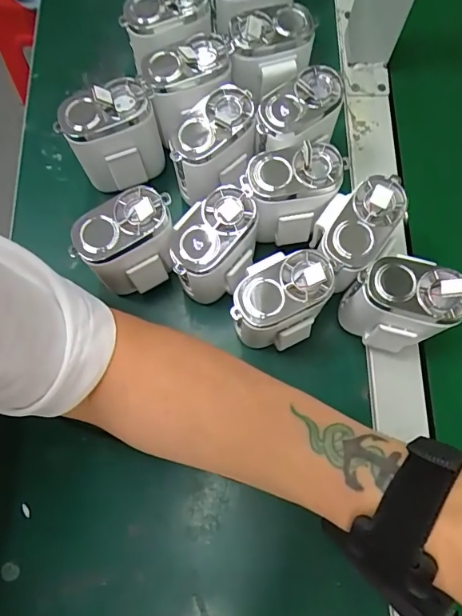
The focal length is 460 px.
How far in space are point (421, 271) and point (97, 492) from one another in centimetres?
27.6

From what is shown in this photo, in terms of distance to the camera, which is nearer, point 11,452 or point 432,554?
point 432,554

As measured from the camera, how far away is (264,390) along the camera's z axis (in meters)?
0.247

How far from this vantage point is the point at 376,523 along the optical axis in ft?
0.617

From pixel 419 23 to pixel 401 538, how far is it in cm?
40.7

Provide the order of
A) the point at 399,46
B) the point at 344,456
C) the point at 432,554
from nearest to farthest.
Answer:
1. the point at 432,554
2. the point at 344,456
3. the point at 399,46

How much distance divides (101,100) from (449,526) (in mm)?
329

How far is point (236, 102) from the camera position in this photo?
32.9 centimetres

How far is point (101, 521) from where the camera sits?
1.100 feet

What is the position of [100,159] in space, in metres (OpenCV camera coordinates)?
(-0.100, -0.113, 0.349)

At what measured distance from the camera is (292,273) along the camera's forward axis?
29.9 cm

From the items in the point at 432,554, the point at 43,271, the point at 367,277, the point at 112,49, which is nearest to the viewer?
the point at 432,554

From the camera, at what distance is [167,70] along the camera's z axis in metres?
0.337

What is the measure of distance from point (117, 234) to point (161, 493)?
0.189m

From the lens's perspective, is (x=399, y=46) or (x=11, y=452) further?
(x=399, y=46)

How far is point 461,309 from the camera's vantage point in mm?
292

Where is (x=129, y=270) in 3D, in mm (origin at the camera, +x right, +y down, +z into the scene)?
(-72, -26, 323)

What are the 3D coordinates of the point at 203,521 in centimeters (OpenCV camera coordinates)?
(-2.0, 15.5, 33.3)

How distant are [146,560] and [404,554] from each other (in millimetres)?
214

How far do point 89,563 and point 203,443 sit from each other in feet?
0.535

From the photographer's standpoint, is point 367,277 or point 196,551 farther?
point 196,551

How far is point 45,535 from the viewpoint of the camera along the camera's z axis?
0.332m

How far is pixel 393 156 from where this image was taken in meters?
0.414
